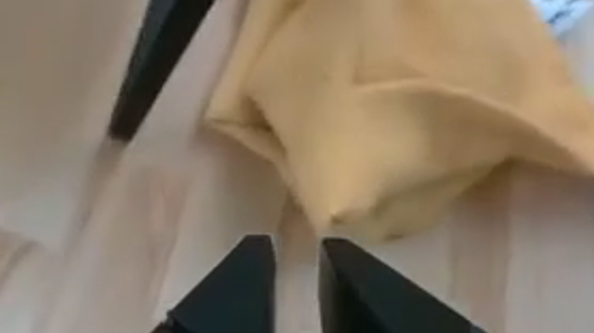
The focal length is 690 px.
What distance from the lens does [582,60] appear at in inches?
19.51

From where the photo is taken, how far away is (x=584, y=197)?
442 millimetres

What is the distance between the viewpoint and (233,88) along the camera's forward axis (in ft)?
1.153

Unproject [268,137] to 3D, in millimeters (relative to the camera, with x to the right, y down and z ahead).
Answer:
(-15, -14, 343)

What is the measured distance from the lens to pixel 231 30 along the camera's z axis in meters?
0.387

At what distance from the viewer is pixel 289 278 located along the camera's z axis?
0.341 metres

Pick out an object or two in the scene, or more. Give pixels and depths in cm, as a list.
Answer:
- small white tag [556,9]: 49.4 cm
- yellow knitted cloth [402,56]: 37.9 cm

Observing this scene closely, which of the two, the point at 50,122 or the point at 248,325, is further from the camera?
the point at 50,122

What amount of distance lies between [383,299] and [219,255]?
253 millimetres

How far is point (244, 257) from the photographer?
97mm

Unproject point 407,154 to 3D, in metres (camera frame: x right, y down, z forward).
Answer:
(0.052, -0.006, 0.341)

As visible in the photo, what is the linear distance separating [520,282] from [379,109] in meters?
0.142

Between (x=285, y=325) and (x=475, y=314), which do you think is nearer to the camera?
(x=285, y=325)

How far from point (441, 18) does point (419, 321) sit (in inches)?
13.84

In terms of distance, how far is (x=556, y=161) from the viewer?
0.394 metres

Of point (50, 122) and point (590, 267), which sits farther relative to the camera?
point (590, 267)

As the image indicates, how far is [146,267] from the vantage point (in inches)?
12.29

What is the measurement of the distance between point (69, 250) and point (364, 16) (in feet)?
0.651
